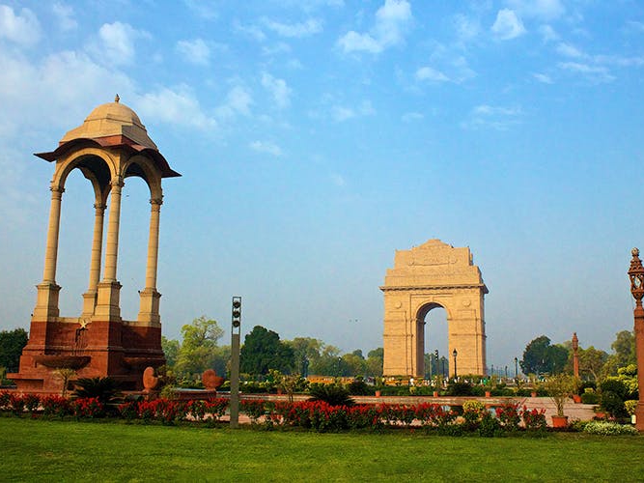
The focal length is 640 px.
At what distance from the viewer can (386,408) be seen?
16603 mm

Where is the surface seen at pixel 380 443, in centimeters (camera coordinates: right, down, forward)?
(125, 429, 1346)

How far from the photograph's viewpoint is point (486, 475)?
9.95 meters

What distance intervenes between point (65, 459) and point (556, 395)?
1400 centimetres

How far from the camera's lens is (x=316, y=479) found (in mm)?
9528

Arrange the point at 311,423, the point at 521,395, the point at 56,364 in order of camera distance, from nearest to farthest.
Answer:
the point at 311,423 < the point at 56,364 < the point at 521,395

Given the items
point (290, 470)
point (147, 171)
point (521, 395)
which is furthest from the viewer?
point (521, 395)

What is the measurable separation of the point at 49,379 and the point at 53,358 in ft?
2.89

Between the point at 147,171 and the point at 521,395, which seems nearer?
the point at 147,171

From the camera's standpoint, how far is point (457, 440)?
14.1 m

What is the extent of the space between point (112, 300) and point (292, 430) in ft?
34.9

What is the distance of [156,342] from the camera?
82.1ft

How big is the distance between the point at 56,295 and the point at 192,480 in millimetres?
16823

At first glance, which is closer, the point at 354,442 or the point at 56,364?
the point at 354,442

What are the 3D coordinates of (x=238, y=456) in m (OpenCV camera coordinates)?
(-1.51, 3.90, 11.60)

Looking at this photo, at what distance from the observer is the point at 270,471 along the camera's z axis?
10.1 meters

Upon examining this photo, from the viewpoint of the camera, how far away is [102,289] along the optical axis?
23569mm

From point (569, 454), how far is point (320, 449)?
15.8ft

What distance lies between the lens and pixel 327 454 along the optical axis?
1188cm

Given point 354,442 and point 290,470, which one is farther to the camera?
point 354,442

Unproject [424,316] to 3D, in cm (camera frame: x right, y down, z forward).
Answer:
(1167, 853, 7223)

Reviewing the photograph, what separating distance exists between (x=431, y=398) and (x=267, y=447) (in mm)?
22789

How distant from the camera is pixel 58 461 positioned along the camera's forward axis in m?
10.6
